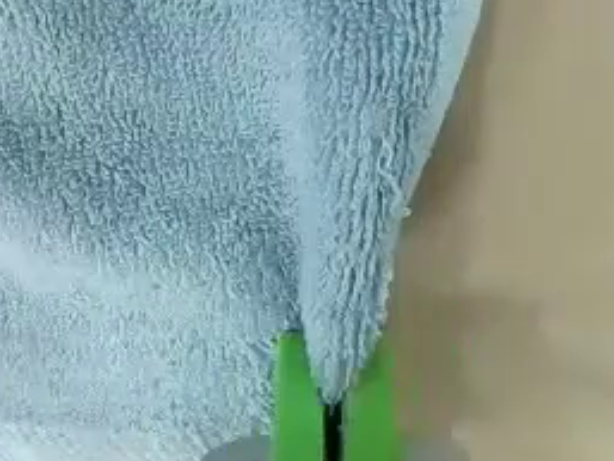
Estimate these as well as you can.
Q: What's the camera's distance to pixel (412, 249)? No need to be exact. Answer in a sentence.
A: From the viewpoint of this photo, pixel (412, 249) is 15 cm away.
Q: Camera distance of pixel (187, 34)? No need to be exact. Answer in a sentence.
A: Pixel (187, 34) has a depth from the camera of 14 cm.
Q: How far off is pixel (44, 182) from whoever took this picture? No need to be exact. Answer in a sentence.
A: Seen from the camera, pixel (44, 182) lies at a depth of 15 cm.
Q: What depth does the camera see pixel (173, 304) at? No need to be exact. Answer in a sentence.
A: The depth of pixel (173, 304) is 16 cm.
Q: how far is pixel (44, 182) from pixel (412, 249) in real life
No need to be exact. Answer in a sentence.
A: From pixel (412, 249) to pixel (44, 182) it is 6 cm.
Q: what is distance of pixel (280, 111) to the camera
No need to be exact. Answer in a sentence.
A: The depth at pixel (280, 111) is 14 cm.
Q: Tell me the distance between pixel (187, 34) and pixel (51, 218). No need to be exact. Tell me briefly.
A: Straight-line distance, pixel (187, 34) to pixel (51, 218): 4 cm.
